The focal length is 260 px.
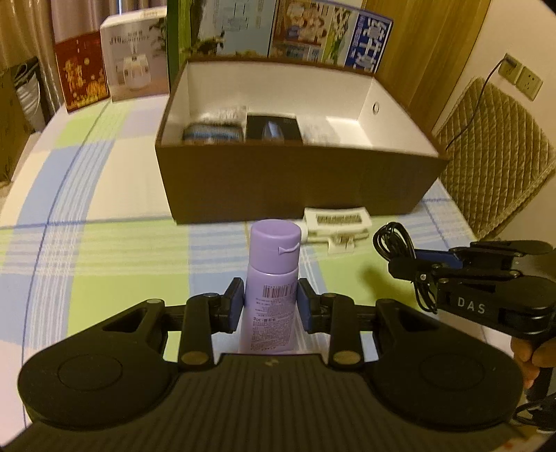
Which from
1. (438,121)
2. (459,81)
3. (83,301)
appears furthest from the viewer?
(438,121)

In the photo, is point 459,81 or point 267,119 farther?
point 459,81

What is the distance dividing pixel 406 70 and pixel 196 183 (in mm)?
779

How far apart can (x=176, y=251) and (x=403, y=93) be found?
0.851 meters

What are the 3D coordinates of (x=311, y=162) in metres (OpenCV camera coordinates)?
(0.039, -0.057, 0.249)

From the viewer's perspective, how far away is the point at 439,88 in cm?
71.4

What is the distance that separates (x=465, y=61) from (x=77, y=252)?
47.11 inches

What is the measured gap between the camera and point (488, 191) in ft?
1.992

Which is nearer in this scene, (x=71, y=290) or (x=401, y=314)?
(x=401, y=314)

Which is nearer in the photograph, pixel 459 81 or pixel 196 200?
pixel 196 200

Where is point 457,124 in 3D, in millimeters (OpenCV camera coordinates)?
(654, -338, 694)

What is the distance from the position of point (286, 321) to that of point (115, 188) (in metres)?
0.309

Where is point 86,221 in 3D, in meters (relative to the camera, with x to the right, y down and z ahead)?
(-0.245, 0.000, 0.281)

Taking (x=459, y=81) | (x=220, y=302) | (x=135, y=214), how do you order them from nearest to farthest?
(x=220, y=302), (x=135, y=214), (x=459, y=81)

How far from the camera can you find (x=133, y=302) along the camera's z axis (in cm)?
23.6

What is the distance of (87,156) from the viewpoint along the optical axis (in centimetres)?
34.5

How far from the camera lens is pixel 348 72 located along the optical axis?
0.399 meters

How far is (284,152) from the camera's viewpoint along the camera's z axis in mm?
233

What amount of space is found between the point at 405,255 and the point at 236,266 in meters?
0.175

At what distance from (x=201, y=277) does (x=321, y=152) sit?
0.179 meters

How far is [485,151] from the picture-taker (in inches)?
23.79

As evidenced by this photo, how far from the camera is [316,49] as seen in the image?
48.5cm

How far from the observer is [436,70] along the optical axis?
2.134 feet
